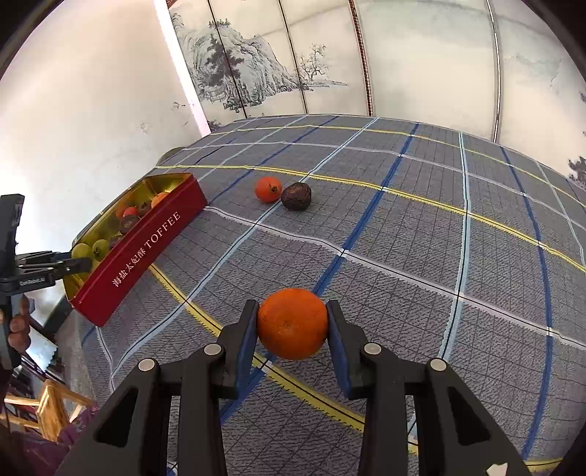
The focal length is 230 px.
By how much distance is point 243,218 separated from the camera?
10.15 inches

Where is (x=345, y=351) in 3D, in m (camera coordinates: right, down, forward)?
(0.021, 0.039, 0.079)

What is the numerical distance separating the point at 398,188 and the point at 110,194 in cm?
184.8

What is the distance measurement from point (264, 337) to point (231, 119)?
68.29 inches

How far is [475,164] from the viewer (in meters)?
0.250

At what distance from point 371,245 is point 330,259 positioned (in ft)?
0.129

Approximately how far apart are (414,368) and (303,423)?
3.07 inches

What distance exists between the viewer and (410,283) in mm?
154

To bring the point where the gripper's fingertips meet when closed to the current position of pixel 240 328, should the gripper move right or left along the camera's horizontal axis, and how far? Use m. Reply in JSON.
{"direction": "left", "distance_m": 0.023}

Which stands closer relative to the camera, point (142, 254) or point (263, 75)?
point (142, 254)

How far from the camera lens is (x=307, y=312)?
0.105 m

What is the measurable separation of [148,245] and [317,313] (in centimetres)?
22.5

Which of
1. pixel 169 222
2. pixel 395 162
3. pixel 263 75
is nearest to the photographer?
pixel 169 222

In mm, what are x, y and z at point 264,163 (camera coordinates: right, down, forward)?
(-46, -143, 357)

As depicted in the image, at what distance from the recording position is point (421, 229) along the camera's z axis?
18.8 centimetres

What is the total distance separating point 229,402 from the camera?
0.119 meters

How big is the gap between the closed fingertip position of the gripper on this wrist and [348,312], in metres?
0.045

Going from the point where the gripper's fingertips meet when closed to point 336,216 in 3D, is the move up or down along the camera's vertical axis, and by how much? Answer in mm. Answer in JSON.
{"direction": "up", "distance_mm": 70}

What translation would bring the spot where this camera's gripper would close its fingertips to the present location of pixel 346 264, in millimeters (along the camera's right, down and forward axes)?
(44, -24, 51)

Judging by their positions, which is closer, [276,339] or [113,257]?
[276,339]

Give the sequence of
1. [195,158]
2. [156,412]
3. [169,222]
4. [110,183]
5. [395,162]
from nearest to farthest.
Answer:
[156,412] → [169,222] → [395,162] → [195,158] → [110,183]

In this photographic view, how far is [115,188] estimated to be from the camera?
1.283m

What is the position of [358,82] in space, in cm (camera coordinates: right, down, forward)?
(26.1, -65.4, 68.0)

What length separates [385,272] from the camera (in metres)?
0.166

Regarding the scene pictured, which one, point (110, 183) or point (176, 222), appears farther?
point (110, 183)

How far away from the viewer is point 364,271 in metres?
0.172

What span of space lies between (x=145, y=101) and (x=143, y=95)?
65 millimetres
